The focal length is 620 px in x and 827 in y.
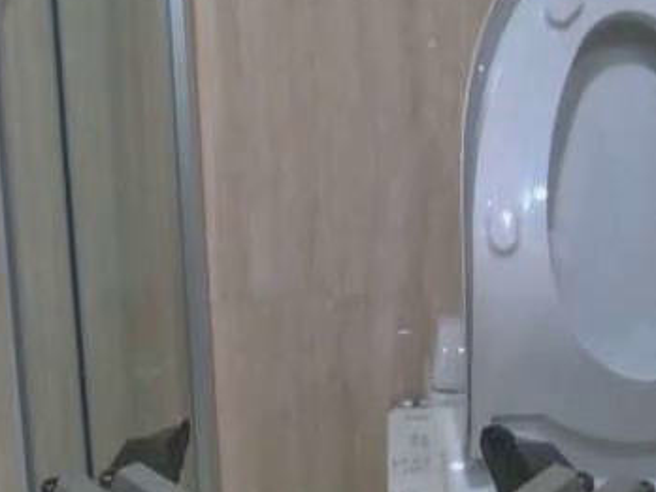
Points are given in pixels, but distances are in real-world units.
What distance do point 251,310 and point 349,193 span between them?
0.225 meters

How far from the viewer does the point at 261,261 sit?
104.1cm

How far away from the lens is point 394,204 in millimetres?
1017

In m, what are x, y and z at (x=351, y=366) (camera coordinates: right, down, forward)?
(0.037, 0.154, 1.042)

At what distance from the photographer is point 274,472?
3.496 ft

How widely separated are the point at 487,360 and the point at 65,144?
469 mm

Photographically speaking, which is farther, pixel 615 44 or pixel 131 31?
pixel 131 31

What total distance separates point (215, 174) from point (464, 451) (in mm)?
537

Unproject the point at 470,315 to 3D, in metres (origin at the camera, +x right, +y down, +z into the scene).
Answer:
(0.153, 0.057, 0.670)

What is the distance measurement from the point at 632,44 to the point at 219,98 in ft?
2.031

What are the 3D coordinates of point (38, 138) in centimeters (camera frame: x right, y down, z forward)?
(-27.8, -7.7, 57.7)

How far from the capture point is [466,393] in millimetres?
689

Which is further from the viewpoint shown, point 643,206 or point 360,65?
point 360,65

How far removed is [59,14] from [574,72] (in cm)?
57.3

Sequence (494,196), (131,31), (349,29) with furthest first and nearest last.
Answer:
(349,29), (131,31), (494,196)

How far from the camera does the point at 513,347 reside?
664mm

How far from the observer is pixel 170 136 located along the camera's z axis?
96.3 centimetres

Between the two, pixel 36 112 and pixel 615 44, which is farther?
pixel 615 44

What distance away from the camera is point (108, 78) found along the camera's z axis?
0.754 m

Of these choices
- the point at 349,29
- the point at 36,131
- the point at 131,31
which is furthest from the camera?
the point at 349,29

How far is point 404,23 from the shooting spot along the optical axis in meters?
0.996

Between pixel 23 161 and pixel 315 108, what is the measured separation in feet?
1.769

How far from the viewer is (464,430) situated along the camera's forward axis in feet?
2.488
